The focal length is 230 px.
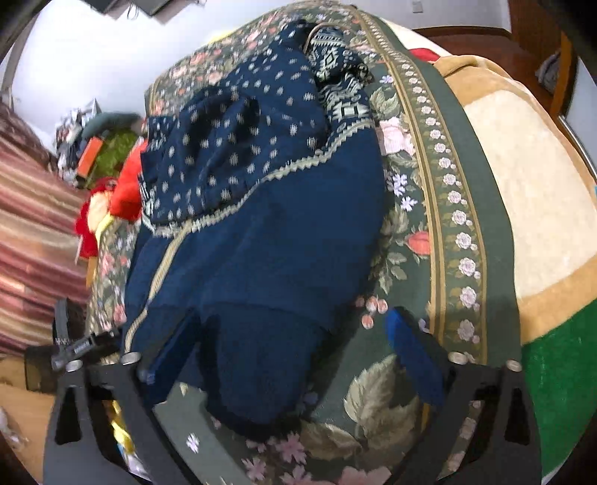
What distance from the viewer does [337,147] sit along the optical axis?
6.77 inches

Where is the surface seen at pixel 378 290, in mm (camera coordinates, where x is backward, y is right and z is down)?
(-125, 50, 25)

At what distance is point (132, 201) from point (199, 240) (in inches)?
13.73

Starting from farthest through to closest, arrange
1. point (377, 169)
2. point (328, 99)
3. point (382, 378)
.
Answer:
point (328, 99)
point (377, 169)
point (382, 378)

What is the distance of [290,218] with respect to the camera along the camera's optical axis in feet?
0.501

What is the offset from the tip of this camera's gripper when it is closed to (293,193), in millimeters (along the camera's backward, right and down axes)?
(-37, 1, -75)

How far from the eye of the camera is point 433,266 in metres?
0.118

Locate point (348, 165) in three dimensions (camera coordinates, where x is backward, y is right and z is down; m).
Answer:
(-0.157, 0.042, -0.059)

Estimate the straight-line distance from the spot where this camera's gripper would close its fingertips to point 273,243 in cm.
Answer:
4.2

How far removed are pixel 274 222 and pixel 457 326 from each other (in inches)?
5.18

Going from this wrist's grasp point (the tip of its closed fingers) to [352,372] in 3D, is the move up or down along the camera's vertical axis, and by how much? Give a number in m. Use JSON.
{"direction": "down", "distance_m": 0.032}

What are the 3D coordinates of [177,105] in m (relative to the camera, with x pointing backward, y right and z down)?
(-0.497, -0.317, -0.394)

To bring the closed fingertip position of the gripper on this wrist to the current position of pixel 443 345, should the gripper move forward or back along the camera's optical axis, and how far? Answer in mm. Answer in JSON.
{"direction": "back", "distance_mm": 37}

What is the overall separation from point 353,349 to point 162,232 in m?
0.255

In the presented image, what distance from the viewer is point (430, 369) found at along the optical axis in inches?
2.44

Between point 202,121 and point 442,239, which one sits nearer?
point 442,239

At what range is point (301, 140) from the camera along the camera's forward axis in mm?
195

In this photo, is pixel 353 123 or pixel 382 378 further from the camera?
pixel 353 123

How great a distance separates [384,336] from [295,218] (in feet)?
0.300

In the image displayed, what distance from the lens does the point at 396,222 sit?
5.64 inches

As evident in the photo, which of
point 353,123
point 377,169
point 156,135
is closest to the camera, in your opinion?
point 377,169

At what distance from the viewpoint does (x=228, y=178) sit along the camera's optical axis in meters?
0.222

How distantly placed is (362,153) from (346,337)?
0.413 feet

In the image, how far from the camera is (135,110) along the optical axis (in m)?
1.242

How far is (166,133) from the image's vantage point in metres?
0.354

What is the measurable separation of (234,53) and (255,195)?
584 mm

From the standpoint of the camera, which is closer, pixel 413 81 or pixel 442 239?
pixel 442 239
